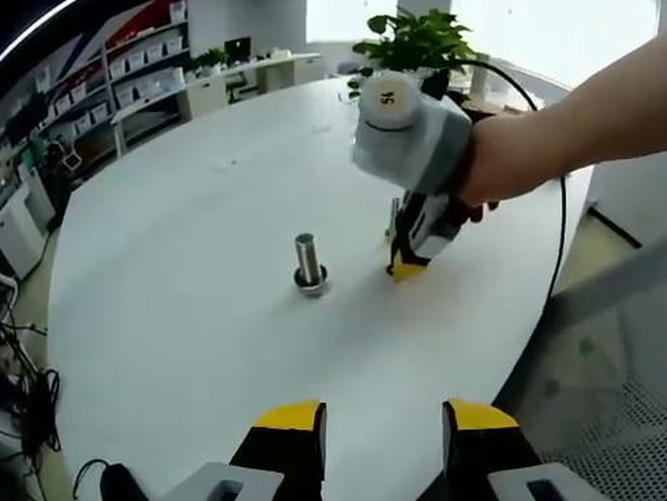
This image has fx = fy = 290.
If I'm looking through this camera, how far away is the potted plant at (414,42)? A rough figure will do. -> About 73 centimeters.
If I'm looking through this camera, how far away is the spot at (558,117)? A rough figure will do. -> About 13 centimeters.
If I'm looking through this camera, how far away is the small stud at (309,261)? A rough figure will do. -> About 27 centimeters.
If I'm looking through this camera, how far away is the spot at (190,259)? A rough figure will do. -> About 36 centimeters.
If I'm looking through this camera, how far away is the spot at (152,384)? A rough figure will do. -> About 23 centimeters.
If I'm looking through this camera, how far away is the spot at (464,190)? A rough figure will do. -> About 19 centimeters.
